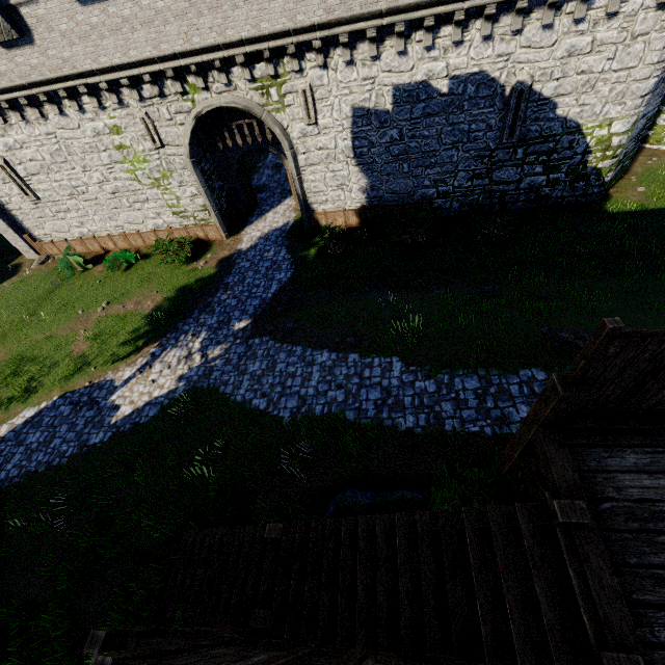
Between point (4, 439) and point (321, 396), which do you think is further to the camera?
point (4, 439)

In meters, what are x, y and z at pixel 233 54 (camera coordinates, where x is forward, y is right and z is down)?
(12.56, -3.75, -10.50)

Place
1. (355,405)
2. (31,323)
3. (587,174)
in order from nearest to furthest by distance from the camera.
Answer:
(355,405)
(587,174)
(31,323)

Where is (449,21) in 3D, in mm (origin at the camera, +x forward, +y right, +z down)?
(11766, 4136, -11012)

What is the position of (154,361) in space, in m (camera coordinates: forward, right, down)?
(14.19, -7.60, 1.22)

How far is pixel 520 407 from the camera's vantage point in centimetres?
847

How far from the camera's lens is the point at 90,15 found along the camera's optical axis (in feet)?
39.1

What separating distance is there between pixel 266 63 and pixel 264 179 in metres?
10.5

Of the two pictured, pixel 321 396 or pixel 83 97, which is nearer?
pixel 321 396

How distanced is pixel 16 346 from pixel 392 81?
69.0ft

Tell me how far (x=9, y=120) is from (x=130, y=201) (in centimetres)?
546

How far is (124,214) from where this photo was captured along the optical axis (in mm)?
18859

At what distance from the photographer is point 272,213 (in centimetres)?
2050

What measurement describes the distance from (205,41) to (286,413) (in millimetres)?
13820

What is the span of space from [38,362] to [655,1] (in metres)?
27.2

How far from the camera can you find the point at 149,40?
40.5ft

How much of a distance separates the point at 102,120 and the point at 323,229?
1106 centimetres

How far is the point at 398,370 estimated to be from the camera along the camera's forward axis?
1059cm

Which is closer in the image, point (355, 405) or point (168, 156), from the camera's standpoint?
point (355, 405)

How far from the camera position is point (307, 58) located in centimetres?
1284

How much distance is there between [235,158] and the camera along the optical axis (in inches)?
717

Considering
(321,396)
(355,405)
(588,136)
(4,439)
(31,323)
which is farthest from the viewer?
(31,323)

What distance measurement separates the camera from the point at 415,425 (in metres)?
9.16
